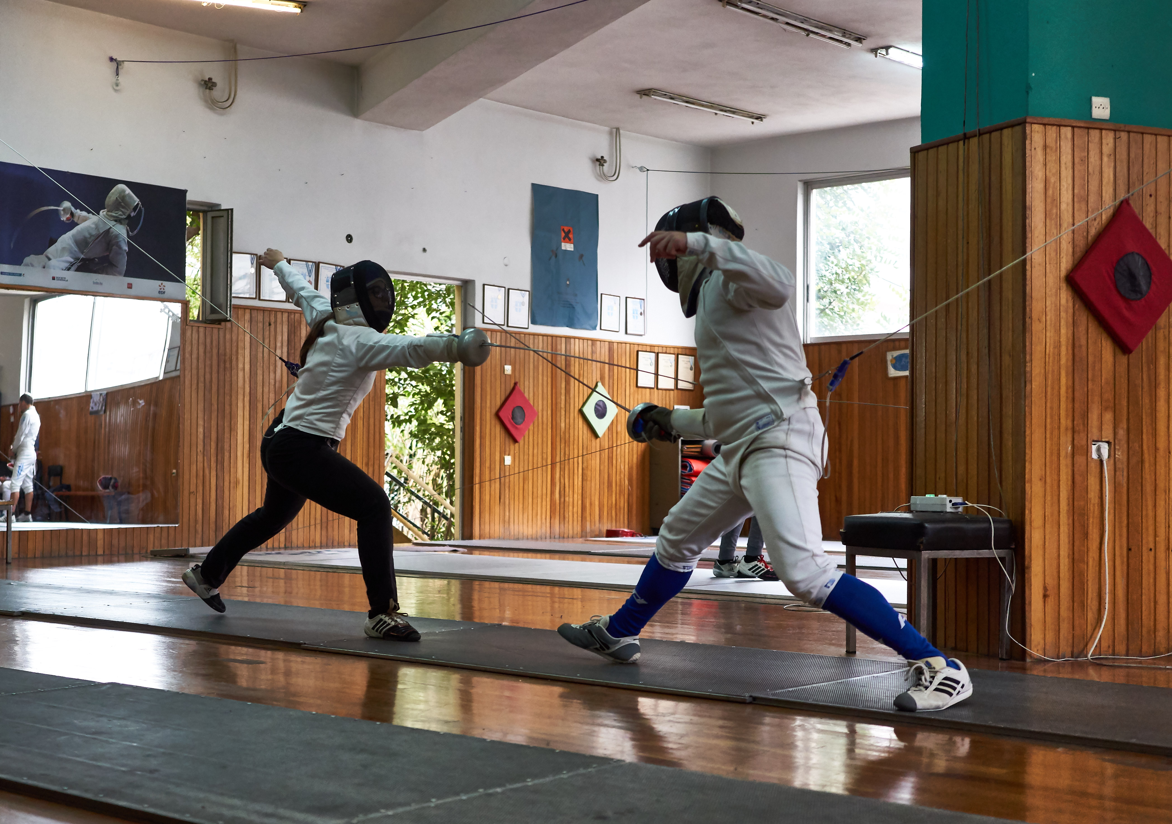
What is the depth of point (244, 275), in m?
8.734
